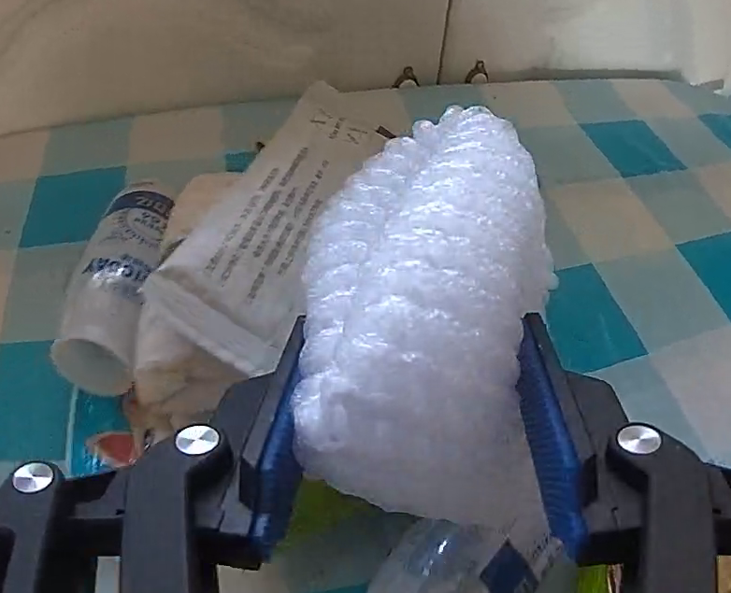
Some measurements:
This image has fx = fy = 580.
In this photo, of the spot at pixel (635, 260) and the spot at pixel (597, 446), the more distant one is the spot at pixel (635, 260).
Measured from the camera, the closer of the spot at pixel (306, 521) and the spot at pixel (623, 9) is the spot at pixel (306, 521).
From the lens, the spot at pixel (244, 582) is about 16.9 cm away.
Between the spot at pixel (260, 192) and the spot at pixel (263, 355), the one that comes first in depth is the spot at pixel (263, 355).
